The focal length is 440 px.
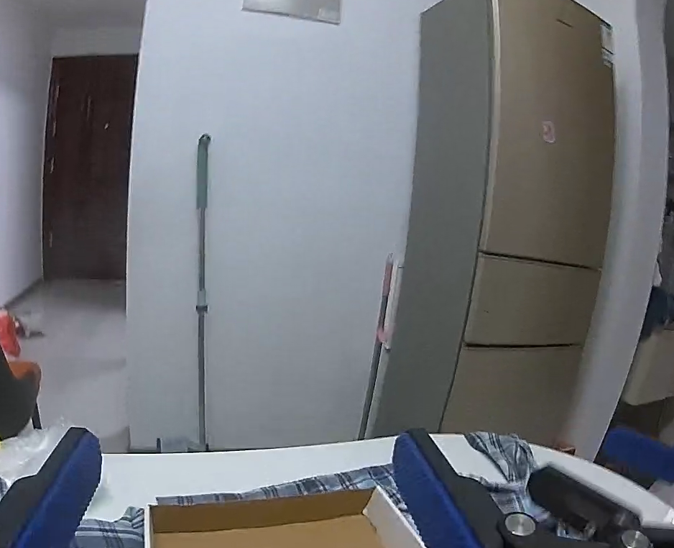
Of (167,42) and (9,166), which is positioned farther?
(9,166)

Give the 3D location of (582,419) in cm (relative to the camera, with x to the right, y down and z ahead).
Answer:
(102.8, 54.5, 153.1)

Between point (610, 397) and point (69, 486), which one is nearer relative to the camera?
point (69, 486)

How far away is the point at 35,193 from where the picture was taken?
10.352 ft

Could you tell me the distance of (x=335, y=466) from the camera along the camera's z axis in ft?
1.732

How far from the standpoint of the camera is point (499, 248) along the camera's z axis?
3.663 ft

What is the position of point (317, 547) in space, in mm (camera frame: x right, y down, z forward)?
(-8, 263, 371)

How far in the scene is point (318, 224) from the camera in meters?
1.466

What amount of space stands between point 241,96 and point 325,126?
0.291 metres

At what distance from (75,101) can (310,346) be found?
10.938ft

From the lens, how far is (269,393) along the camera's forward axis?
153.1 cm

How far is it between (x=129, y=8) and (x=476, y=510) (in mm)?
3917

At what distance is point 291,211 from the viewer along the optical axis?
143.0 cm

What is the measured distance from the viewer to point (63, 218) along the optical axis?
3.432 metres

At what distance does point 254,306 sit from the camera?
1451 mm

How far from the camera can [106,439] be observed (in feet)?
5.195

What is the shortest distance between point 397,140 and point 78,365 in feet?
6.634

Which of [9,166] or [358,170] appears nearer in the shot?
[358,170]

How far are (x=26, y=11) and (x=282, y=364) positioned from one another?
3.310 metres

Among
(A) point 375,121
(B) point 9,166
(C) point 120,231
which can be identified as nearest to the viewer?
(A) point 375,121

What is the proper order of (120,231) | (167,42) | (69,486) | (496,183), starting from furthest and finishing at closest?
(120,231), (167,42), (496,183), (69,486)

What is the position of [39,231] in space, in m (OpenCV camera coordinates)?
(-2.646, -0.447, 3.322)

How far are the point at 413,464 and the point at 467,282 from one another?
1121 mm
